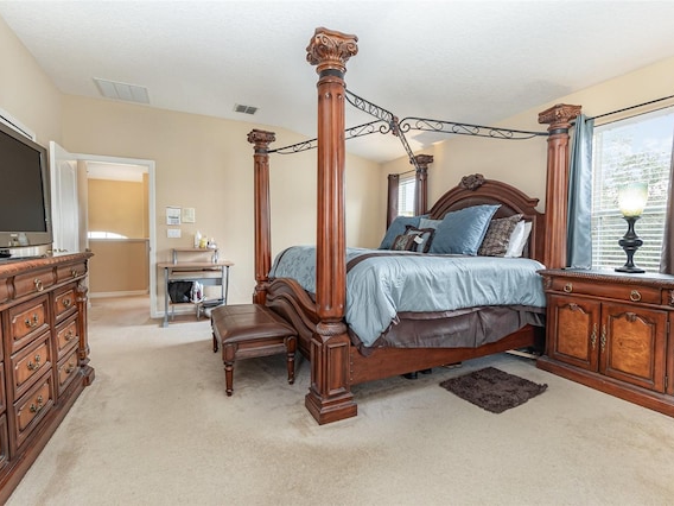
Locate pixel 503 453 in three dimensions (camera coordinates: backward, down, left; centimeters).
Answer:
(-178, 101, -85)

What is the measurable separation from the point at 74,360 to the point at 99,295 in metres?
4.69

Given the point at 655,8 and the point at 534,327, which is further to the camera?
the point at 534,327

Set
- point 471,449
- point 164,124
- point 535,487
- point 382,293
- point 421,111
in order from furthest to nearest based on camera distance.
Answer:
1. point 164,124
2. point 421,111
3. point 382,293
4. point 471,449
5. point 535,487

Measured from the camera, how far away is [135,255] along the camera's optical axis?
6.66 metres

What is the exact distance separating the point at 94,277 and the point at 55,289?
202 inches

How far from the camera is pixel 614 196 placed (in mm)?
3080

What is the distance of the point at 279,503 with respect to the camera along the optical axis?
56.9 inches

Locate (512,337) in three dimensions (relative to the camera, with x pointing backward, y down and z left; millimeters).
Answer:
(-2935, 711, -1469)

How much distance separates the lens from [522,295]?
9.44 feet

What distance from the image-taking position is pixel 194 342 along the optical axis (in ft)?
12.1

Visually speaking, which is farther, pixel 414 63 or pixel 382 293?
pixel 414 63

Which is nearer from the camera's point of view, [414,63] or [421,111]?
[414,63]

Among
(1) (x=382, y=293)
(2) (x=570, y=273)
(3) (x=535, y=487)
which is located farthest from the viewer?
(2) (x=570, y=273)

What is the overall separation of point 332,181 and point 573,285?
2077 millimetres

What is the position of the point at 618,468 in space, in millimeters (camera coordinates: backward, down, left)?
(-1659, 1023, -1340)

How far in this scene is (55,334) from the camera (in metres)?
2.02

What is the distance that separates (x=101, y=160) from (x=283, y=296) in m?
3.27

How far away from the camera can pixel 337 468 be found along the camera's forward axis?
1660 millimetres

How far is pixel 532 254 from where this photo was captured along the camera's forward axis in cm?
343

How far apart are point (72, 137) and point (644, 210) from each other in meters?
6.07

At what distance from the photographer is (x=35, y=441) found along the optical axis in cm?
171

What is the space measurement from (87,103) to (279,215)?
277cm
